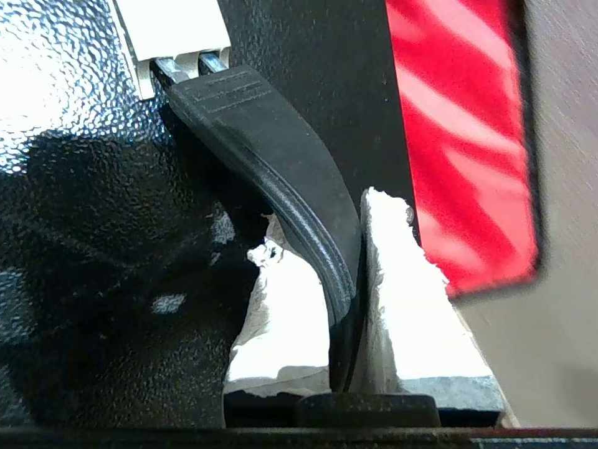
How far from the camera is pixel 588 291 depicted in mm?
330

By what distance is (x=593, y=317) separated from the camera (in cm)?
34.3

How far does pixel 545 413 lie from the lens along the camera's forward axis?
48.8cm

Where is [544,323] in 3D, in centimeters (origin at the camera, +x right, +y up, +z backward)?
(24.3, -9.8, -39.1)

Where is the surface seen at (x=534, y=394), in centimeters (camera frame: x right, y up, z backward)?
(28.5, -20.6, -47.9)

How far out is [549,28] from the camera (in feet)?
0.77

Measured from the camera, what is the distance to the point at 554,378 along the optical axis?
43.4 cm

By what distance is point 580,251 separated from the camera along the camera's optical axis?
0.31 meters

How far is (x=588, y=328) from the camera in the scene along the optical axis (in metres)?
0.35

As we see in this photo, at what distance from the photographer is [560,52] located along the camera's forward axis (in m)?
0.24

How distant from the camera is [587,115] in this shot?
9.73 inches

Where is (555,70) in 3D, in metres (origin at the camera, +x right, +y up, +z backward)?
(0.159, 0.095, -0.245)
